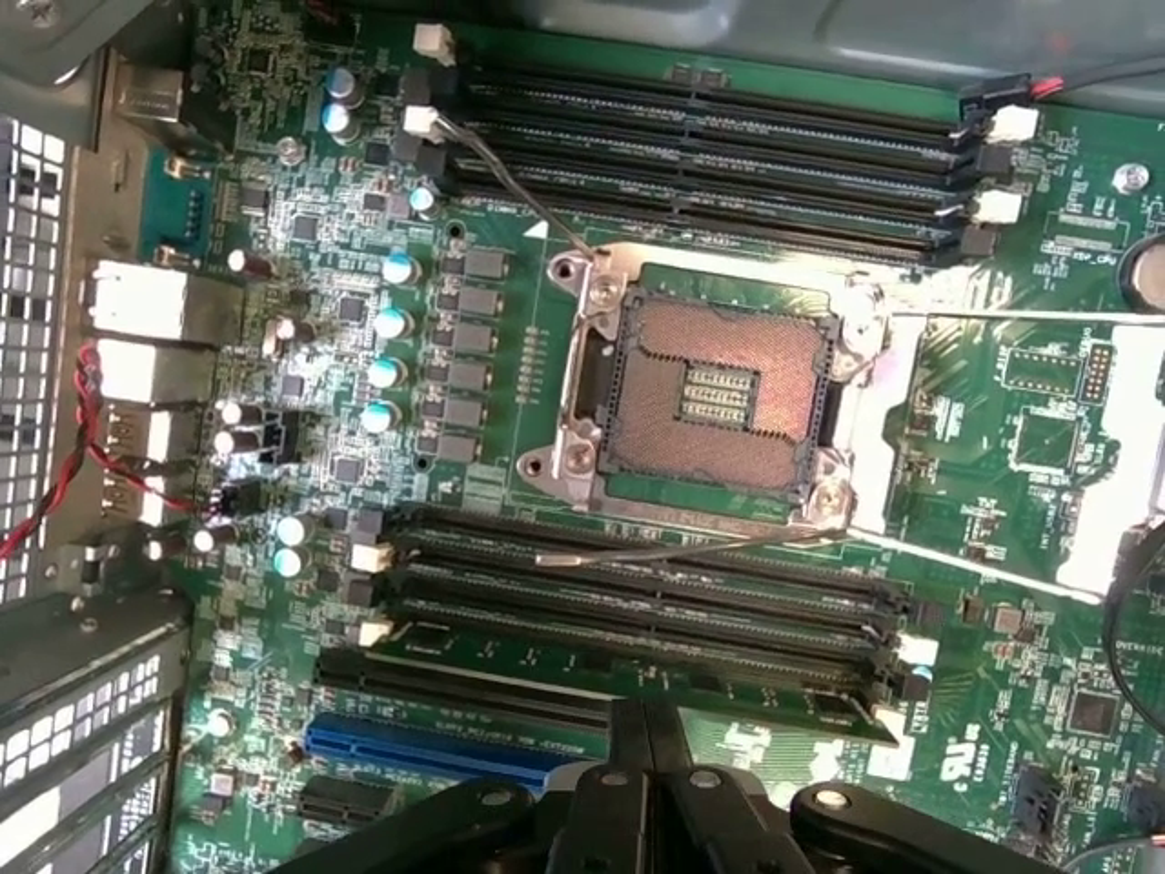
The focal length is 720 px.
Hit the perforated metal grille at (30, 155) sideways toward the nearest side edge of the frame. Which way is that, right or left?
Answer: left
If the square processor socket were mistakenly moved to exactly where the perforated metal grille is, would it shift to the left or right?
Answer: left
